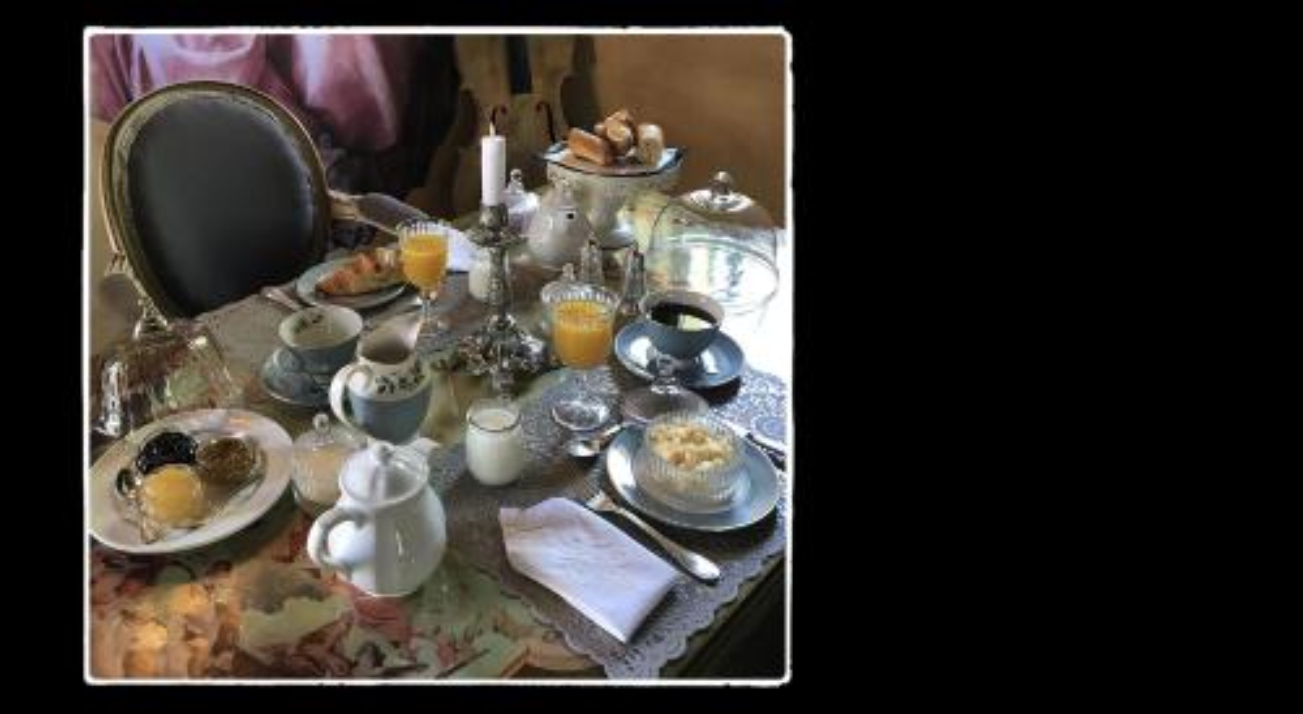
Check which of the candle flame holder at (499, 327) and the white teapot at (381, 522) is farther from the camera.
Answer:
The candle flame holder
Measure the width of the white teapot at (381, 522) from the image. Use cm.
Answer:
14.8cm
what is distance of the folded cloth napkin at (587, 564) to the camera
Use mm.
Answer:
1466mm
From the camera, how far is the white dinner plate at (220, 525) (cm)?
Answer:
147.3cm
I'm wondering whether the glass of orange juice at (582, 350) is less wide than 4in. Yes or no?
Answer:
Yes
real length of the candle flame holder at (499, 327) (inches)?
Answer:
9.6in
